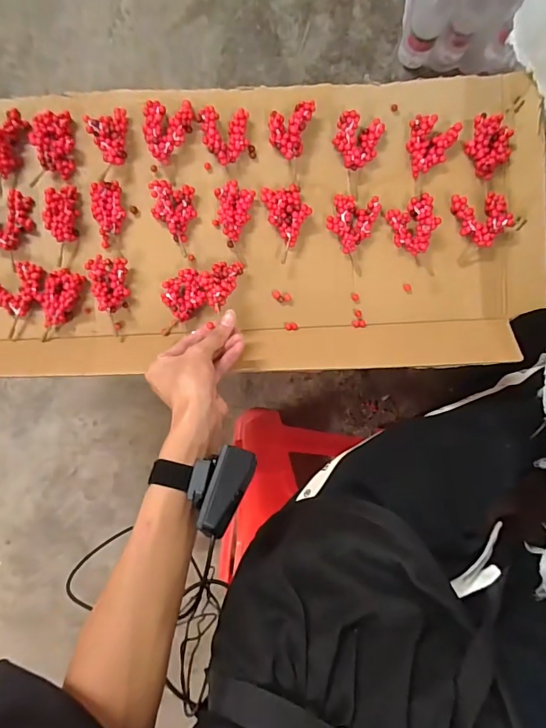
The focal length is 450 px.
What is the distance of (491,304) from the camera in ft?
1.714

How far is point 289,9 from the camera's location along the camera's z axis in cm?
97.0

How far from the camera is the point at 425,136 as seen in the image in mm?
497

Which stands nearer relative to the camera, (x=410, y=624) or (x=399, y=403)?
(x=410, y=624)

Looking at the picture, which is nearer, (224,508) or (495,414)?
(224,508)

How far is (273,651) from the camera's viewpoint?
34.2 centimetres

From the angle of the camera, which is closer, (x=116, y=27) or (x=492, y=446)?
(x=492, y=446)

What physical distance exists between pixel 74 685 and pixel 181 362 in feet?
0.846

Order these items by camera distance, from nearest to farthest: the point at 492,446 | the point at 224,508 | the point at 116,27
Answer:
the point at 224,508 < the point at 492,446 < the point at 116,27

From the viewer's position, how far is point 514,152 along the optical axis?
517mm

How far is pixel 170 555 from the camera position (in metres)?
0.352

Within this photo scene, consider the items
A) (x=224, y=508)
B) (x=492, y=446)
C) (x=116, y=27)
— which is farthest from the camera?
(x=116, y=27)

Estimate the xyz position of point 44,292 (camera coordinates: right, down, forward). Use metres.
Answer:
(-0.262, -0.082, 0.511)

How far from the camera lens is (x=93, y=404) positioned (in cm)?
102.9

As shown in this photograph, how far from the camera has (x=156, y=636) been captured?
1.078 ft

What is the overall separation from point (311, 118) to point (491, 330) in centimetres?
31.7

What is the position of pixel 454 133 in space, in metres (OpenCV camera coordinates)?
(0.201, -0.254, 0.494)

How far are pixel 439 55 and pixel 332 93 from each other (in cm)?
64.4

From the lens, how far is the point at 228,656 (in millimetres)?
362

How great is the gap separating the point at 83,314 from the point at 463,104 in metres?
0.500

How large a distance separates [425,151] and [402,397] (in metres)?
0.624

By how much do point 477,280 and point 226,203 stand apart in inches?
11.90

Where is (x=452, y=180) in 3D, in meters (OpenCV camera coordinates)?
(0.206, -0.211, 0.513)
